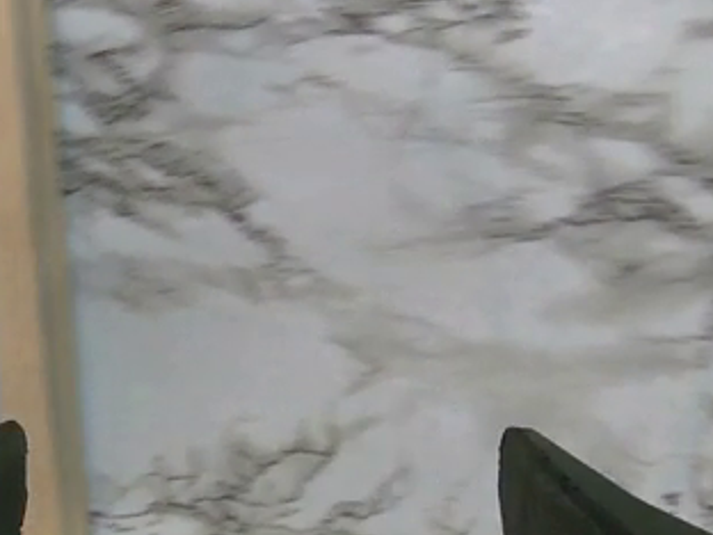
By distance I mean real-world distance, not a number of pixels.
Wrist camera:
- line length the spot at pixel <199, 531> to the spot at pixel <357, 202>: 4.4 inches.
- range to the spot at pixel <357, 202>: 10.0 inches.
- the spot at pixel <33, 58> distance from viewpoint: 8.7 inches.
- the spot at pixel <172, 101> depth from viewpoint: 9.3 inches.
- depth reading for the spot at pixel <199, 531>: 10.5 inches.
